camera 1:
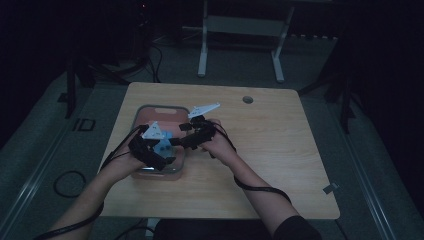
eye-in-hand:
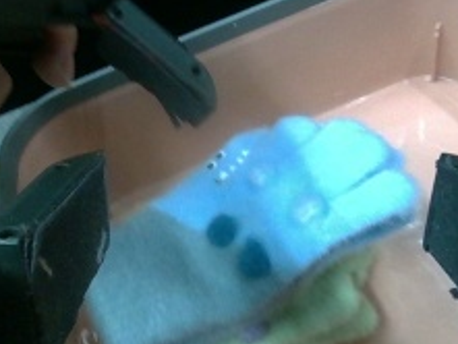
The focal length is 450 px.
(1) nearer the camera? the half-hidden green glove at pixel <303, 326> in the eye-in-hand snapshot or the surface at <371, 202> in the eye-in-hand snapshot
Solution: The surface at <371, 202> in the eye-in-hand snapshot is closest.
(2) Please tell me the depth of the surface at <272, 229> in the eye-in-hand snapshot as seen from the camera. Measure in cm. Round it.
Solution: It's 17 cm away.
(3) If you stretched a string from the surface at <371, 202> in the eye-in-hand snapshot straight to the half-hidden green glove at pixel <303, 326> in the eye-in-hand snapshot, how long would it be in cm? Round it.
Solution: Estimated: 6 cm.
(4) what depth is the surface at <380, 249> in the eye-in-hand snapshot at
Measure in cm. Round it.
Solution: It's 23 cm away.
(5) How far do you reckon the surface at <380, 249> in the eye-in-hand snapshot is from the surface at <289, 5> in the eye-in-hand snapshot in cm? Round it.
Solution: About 14 cm apart.
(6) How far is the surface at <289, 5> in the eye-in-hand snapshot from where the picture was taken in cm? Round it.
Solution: I'd say 24 cm.
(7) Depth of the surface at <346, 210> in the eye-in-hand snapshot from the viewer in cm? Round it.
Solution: Around 16 cm.
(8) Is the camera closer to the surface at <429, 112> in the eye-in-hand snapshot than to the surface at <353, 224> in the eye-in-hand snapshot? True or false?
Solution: false
